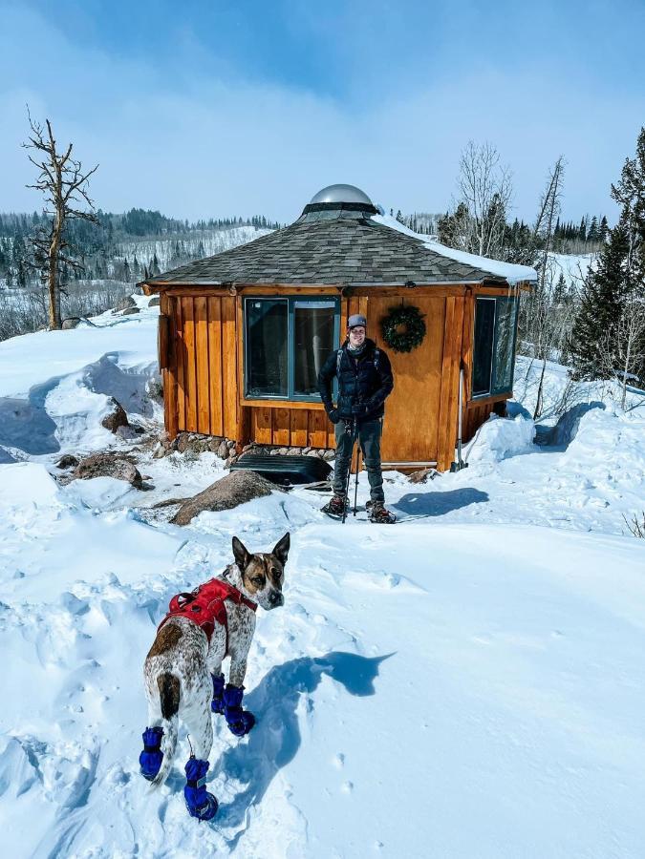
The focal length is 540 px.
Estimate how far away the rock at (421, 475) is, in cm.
740.6
